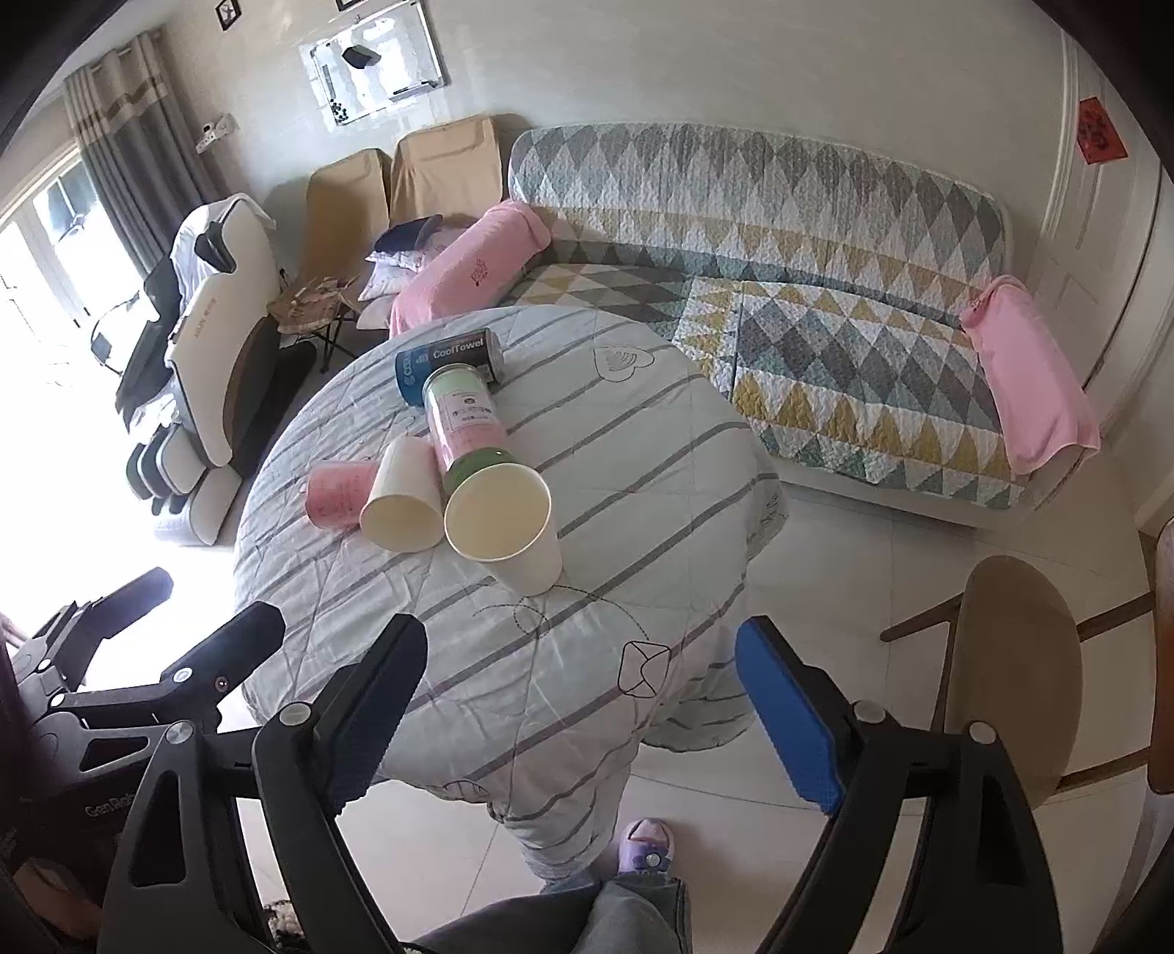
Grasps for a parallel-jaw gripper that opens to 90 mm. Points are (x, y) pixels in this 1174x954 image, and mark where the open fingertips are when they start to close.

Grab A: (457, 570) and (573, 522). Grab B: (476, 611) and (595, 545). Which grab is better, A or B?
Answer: A

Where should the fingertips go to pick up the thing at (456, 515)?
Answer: [[456, 567], [565, 503]]

